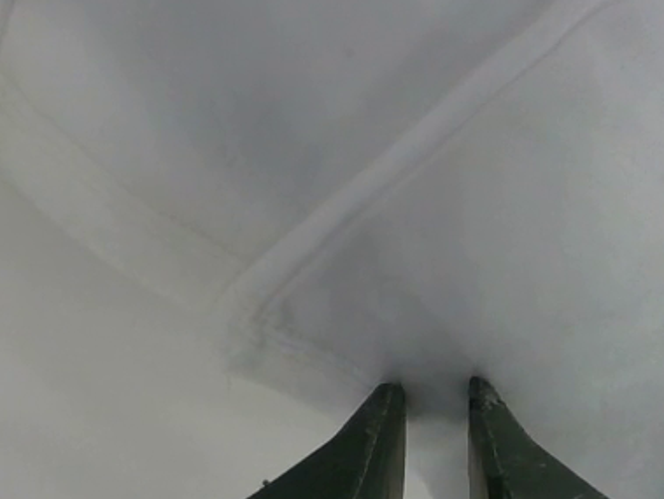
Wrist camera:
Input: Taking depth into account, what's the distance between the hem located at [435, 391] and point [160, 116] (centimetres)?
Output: 7.8
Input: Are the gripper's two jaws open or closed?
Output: Slightly open
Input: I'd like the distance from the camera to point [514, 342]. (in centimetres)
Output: 12.9
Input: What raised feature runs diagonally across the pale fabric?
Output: A seam or folded edge
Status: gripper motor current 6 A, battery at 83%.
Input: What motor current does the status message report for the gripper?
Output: The gripper motor current is reported as 6 A.
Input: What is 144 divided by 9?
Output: 144 divided by 9 is 16.
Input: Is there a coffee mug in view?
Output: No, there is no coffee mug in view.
